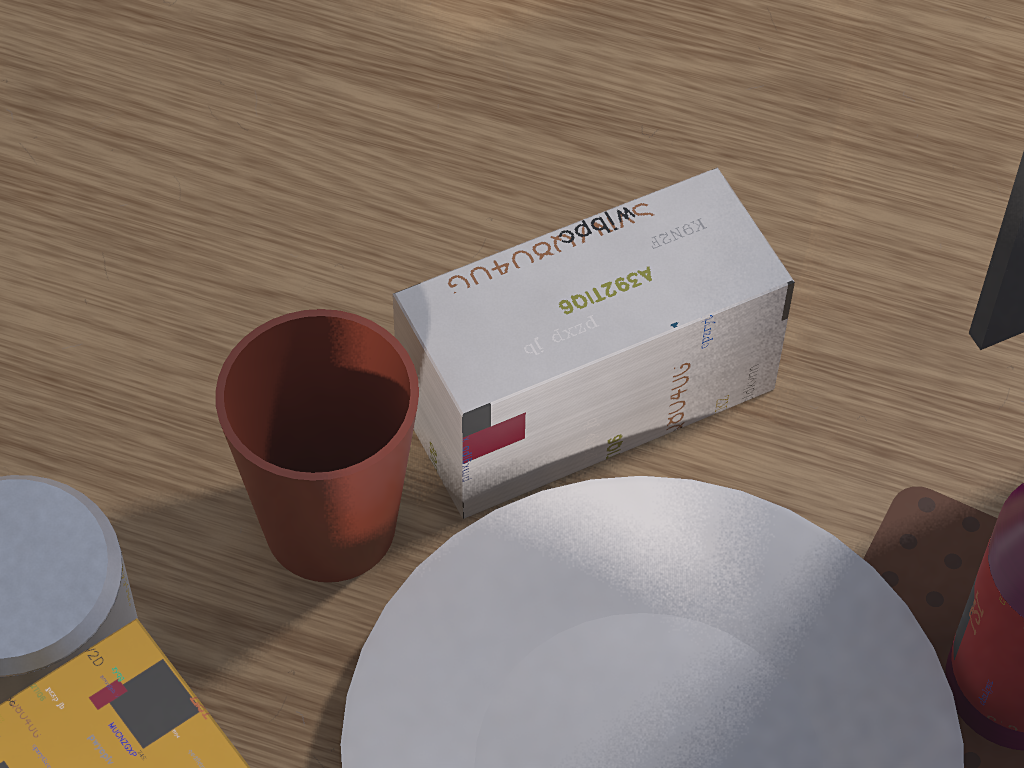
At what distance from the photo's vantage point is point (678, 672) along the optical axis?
0.894m

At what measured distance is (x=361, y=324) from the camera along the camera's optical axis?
86.8 cm

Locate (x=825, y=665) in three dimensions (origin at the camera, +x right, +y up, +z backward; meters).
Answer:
(0.114, -0.102, -0.890)

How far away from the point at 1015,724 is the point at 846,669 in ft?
0.206

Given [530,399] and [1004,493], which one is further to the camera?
[1004,493]

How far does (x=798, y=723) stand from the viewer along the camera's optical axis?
883mm

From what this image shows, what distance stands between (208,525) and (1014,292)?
0.313m

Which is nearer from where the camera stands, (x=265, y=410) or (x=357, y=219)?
(x=265, y=410)

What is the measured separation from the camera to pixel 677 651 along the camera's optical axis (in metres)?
0.898

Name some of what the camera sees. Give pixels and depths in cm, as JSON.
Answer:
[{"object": "cup", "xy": [316, 423], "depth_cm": 91.6}]

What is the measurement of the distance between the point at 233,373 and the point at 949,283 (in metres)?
0.308

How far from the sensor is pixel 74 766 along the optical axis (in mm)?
673

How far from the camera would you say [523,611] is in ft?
2.956

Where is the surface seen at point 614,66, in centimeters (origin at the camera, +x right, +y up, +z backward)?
(4.4, 13.6, -105.5)

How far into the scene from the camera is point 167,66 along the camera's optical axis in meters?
1.051

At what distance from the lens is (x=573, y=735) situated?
34.62 inches

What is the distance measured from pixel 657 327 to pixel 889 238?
0.521ft
